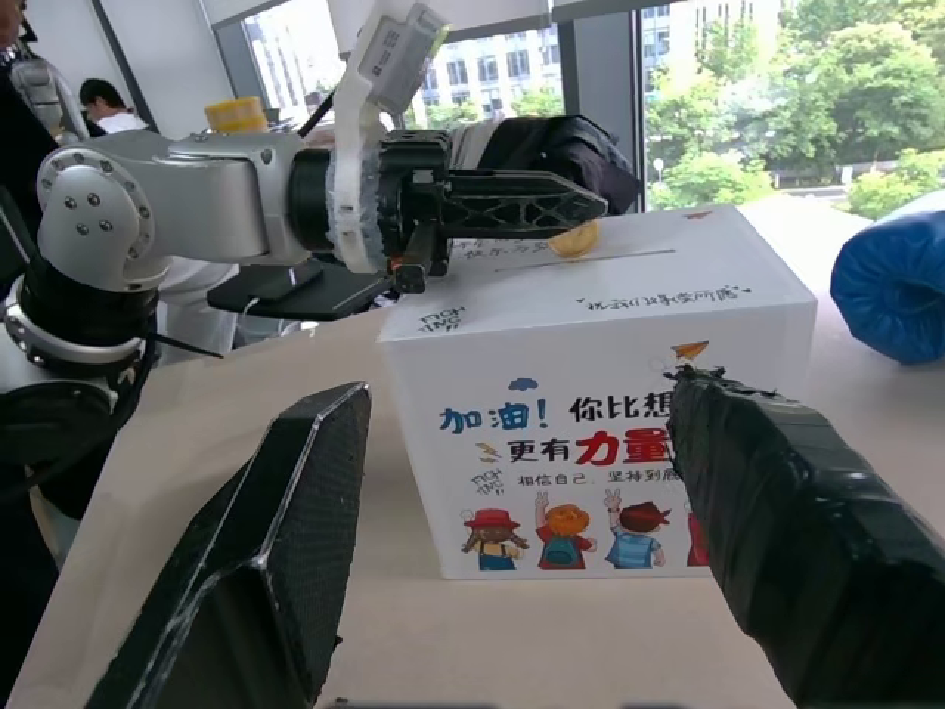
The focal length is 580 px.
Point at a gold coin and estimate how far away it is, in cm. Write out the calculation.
Location: (573, 237)
Edge pixels: (554, 253), (600, 232)
Size in the image = √((600 - 554)² + (253 - 232)²) = 51 px
True size ≈ 2.4 cm
Depth = focal length · true size / size in the image = 580 · 2.4 / 51 = 27.3 cm
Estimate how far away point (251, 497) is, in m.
0.067
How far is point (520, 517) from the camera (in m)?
0.261
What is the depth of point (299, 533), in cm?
6.8
